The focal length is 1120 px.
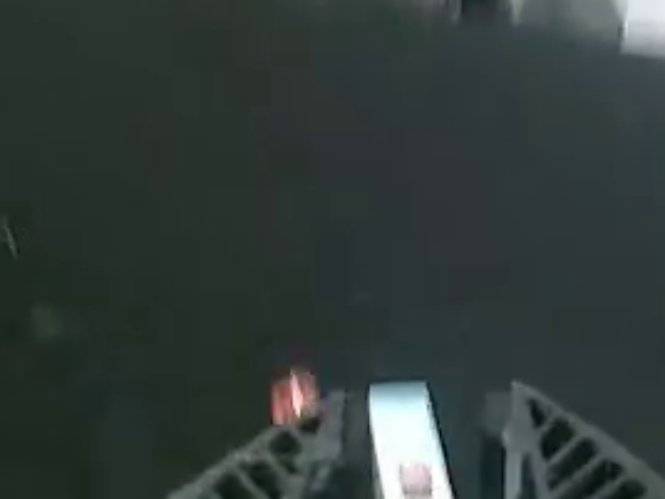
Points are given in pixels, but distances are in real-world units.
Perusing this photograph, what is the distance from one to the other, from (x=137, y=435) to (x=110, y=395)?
0.014 metres

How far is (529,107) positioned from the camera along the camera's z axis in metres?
0.406

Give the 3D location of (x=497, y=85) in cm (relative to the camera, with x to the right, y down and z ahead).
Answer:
(6.1, -6.0, 41.2)

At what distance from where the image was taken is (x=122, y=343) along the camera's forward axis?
1.030 feet

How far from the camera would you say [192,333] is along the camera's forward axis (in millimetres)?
319

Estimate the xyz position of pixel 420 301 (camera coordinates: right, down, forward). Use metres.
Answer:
(0.027, 0.016, 0.340)

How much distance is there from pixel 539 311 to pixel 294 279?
0.076 metres

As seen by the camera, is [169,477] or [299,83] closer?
[169,477]

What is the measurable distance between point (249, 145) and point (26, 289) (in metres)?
0.088

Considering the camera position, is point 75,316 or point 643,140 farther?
point 643,140

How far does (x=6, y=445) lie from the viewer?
0.947ft

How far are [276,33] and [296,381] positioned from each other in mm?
151

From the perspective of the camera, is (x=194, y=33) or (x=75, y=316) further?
(x=194, y=33)

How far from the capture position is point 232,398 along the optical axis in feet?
1.008

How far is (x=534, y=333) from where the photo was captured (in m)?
0.337

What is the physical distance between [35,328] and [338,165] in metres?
0.112

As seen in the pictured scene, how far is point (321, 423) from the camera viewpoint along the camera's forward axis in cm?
12.5

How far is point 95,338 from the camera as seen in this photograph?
0.314 m

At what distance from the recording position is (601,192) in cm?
38.3

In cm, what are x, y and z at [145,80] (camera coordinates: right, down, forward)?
(-6.2, -5.6, 38.4)

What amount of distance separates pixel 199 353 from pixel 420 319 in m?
0.066
